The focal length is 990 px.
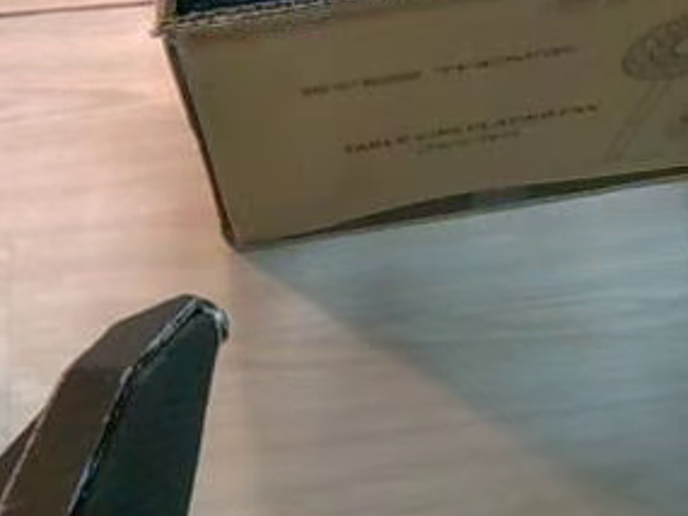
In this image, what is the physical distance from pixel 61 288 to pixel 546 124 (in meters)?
0.39

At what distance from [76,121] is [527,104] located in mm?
421

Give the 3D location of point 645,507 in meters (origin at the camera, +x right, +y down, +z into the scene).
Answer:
(0.221, 0.184, 0.707)

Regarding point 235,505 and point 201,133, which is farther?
point 235,505

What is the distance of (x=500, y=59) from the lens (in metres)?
0.48

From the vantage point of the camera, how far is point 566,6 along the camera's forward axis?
44.1 cm

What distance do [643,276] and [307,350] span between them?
0.903 feet

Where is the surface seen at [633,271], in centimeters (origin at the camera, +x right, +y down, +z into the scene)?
(23.5, 1.1, 78.0)

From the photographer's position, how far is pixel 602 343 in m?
0.76

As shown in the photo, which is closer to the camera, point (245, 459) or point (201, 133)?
point (201, 133)

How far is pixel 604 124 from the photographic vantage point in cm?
60.5

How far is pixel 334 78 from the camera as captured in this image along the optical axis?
48.0cm

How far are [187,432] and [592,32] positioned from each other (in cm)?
41.6

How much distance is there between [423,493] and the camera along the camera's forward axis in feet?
2.32

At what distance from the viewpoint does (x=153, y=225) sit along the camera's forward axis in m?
0.79

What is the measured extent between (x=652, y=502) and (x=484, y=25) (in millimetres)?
422

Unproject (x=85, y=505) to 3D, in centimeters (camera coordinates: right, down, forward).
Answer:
(-1.9, 1.9, 7.7)

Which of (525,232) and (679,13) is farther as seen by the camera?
(525,232)

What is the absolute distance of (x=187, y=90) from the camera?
48.1 centimetres

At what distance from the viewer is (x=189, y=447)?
0.340 feet

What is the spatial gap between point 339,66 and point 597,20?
12.6 centimetres
